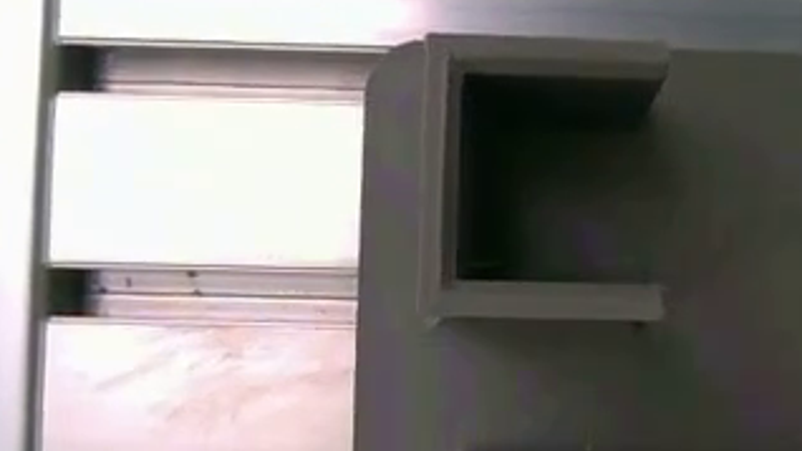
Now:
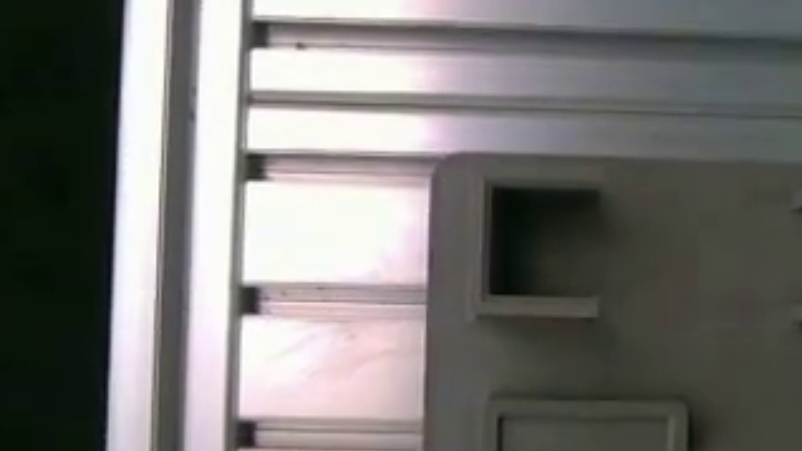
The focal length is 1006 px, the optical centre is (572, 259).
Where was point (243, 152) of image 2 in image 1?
[53, 45]
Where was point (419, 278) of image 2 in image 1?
[348, 255]
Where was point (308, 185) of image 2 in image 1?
[163, 99]
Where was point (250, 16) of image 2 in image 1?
out of view
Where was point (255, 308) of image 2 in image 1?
[76, 305]
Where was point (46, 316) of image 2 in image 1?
out of view
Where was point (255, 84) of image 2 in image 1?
out of view
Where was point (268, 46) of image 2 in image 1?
out of view
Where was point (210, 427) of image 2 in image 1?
out of view
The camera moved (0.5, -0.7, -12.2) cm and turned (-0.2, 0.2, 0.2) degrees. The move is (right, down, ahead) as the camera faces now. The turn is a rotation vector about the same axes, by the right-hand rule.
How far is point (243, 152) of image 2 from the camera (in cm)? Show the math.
Same point in image 1: (53, 45)
Lens distortion: small
Without the rotation = (53, 45) rotated by (0.2, -0.2, -0.2) degrees = (47, 43)
Parallax in x = 47 - 243 = -196 px
Pixels from centre = 47 - 572 = -525 px
Depth = (focal length * move right - pixels from centre * move ahead) / parallax = (1006 * 0.5 - (-525) * (-12.2)) / (-196) = (503 - 6405) / (-196) = -5902 / (-196) = 30.1 cm
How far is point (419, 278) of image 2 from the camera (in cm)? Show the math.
Same point in image 1: (348, 255)
Lens distortion: small
Without the rotation = (348, 255) rotated by (0.2, -0.2, -0.2) degrees = (344, 252)
Parallax in x = 344 - 419 = -75 px
Pixels from centre = 344 - 572 = -228 px
Depth = (focal length * move right - pixels from centre * move ahead) / parallax = (1006 * 0.5 - (-228) * (-12.2)) / (-75) = (503 - 2781.6) / (-75) = -2278.6 / (-75) = 30.4 cm
